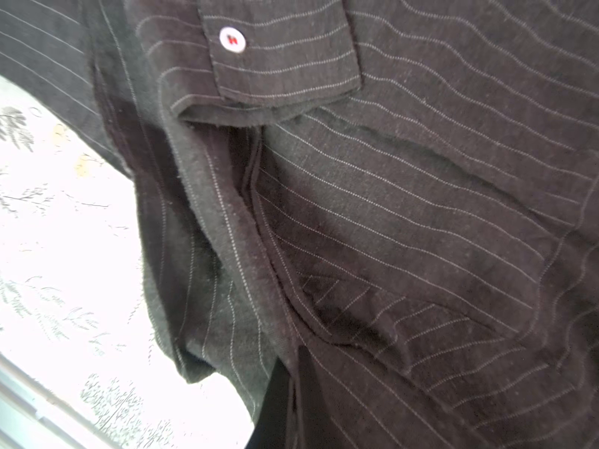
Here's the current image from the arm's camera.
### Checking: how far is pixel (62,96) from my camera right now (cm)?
14.8cm

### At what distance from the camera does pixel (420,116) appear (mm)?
121mm

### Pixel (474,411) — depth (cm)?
12.5cm

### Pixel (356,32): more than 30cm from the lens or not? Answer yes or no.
no

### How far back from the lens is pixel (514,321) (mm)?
127mm

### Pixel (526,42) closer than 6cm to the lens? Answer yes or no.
no

